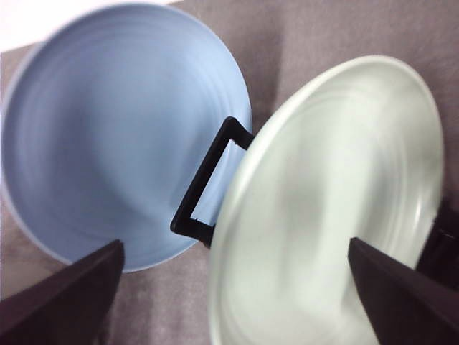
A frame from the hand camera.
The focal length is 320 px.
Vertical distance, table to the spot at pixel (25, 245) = 0 mm
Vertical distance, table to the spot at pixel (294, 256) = 110 mm
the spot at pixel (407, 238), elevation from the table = 52 mm
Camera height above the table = 300 mm
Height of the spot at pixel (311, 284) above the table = 88 mm
